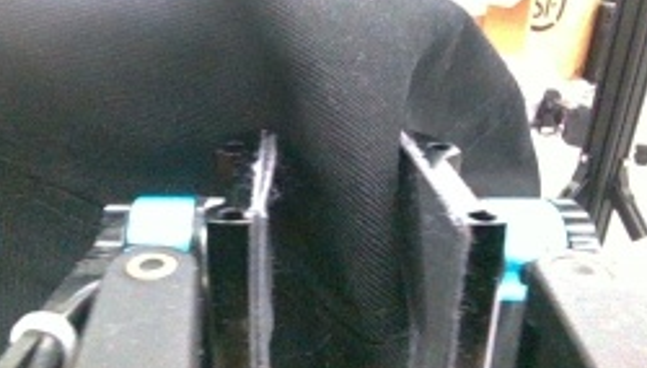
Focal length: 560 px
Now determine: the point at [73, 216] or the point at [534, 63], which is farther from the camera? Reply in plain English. I'd go with the point at [534, 63].
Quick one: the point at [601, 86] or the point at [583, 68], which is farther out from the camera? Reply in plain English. Probably the point at [583, 68].
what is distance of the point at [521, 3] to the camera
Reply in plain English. The depth is 2.76 m.
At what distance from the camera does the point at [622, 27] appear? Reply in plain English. Approximately 1.30 m.
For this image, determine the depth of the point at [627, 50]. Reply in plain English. Approximately 1.32 m.
